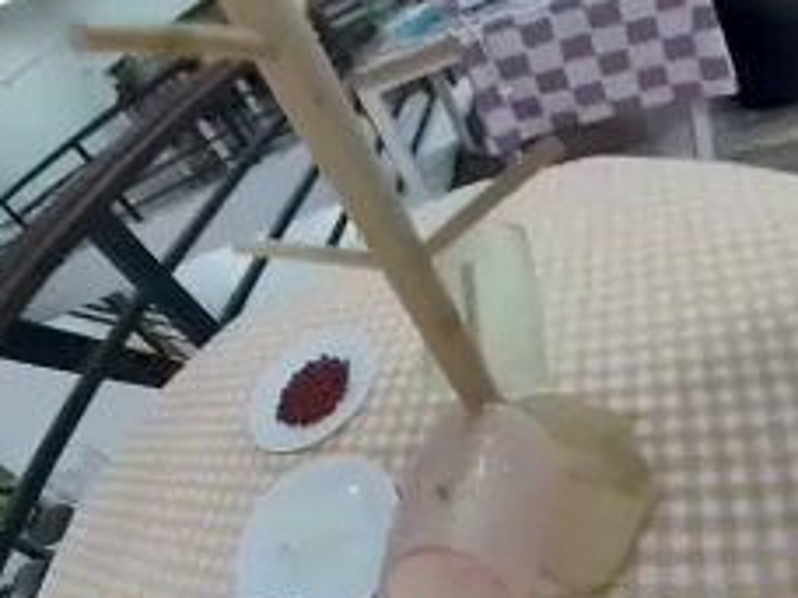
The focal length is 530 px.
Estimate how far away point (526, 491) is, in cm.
22.9
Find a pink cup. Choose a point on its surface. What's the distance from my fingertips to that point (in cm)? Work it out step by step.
Where the fingertips would meet: pixel (500, 595), depth ≈ 11.0 cm
Pink cup: pixel (484, 480), depth ≈ 22.2 cm
Forward = object depth - fingertip depth = 22.2 - 11.0 = 11.2 cm
Right of the fingertips ≈ 0.1 cm
Down from the fingertips ≈ 0.2 cm
Distance = √(forward² + right² + down²) = √(11.2² + 0.1² + 0.2²) = 11.2 cm
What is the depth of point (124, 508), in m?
0.531
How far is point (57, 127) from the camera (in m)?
4.767
